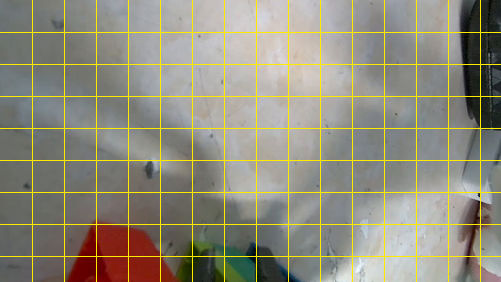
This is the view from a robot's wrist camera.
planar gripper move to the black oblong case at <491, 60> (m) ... right by 0.251; up by 0.009
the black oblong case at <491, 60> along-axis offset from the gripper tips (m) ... 0.196
